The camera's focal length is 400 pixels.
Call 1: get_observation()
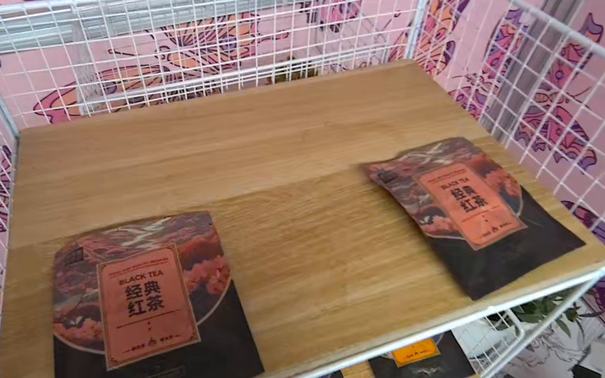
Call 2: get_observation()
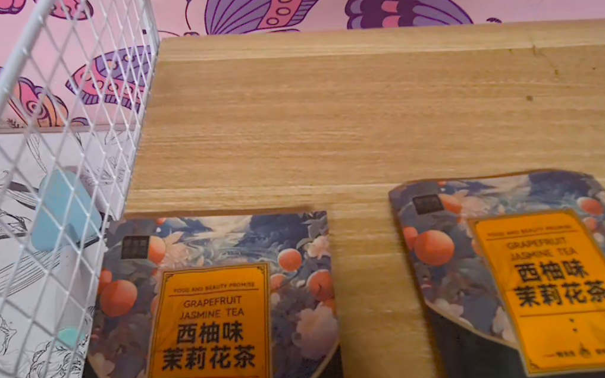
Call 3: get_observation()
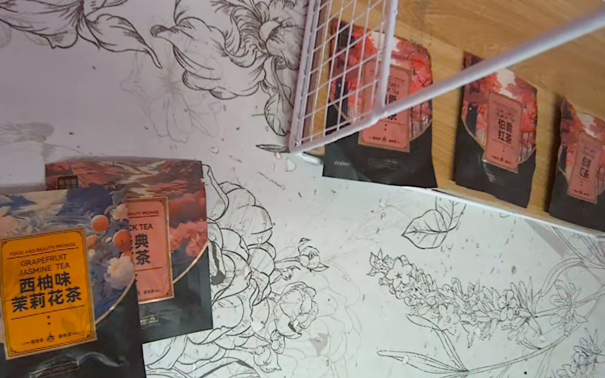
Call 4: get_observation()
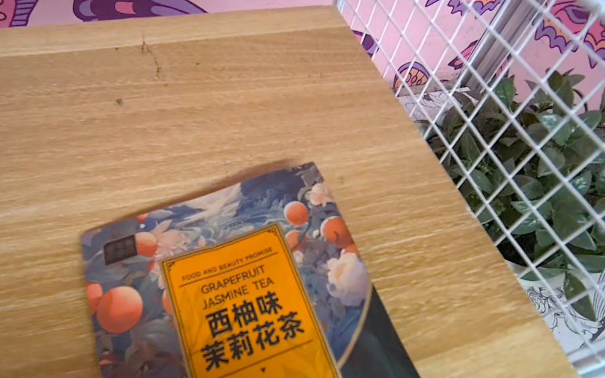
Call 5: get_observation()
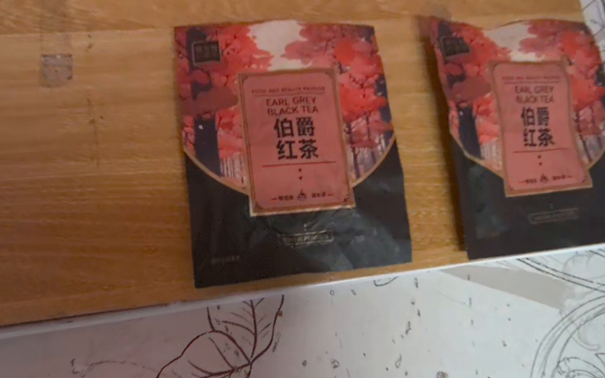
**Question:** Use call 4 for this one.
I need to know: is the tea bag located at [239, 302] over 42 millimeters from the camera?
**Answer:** Yep.

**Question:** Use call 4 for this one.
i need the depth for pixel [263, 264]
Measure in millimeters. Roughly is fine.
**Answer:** 113 millimeters.

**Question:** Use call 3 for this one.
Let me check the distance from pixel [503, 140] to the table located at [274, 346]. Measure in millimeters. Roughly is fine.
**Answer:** 210 millimeters.

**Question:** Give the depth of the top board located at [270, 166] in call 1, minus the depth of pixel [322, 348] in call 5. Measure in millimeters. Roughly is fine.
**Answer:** 96 millimeters.

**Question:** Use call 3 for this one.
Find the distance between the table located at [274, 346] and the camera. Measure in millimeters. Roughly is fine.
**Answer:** 231 millimeters.

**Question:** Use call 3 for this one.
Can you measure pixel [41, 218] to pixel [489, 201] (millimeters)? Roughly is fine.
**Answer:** 282 millimeters.

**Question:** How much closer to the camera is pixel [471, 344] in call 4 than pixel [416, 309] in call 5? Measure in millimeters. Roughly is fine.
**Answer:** 31 millimeters.

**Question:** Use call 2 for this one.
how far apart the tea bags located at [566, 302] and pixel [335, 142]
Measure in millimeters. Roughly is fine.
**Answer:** 99 millimeters.

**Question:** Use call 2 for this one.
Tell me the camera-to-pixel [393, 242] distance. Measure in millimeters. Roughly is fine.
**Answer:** 151 millimeters.

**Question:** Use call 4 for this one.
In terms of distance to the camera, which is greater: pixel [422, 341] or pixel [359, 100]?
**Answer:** Pixel [359, 100].

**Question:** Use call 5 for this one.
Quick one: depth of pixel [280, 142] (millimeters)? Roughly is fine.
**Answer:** 138 millimeters.

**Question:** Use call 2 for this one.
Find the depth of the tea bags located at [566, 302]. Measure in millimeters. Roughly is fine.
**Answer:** 134 millimeters.

